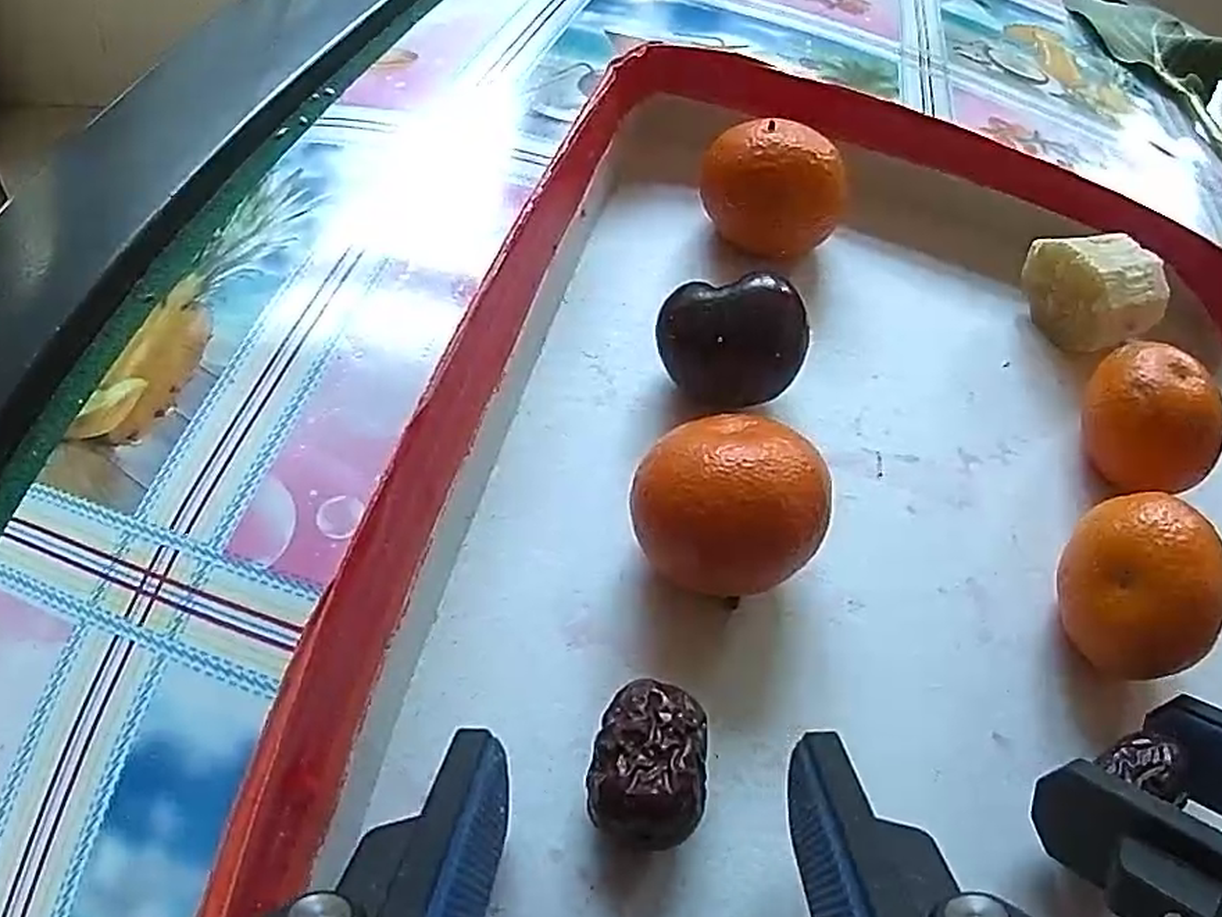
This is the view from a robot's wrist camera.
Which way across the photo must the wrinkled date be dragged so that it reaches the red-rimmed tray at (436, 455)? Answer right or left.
Left.

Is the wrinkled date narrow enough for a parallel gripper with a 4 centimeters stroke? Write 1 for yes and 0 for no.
1

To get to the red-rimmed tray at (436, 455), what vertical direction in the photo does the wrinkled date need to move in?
Up.

